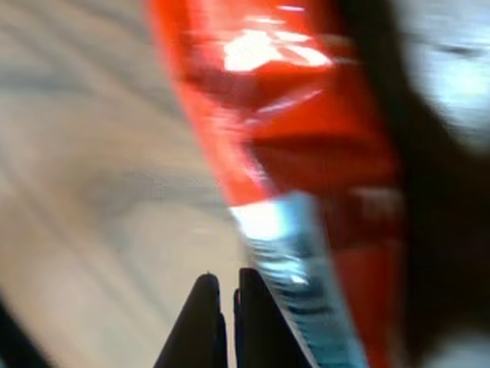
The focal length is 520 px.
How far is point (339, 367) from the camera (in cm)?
7.1
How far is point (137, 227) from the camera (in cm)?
12.7
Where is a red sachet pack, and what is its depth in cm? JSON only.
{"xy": [258, 50], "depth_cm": 6.2}
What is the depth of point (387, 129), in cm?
6.3
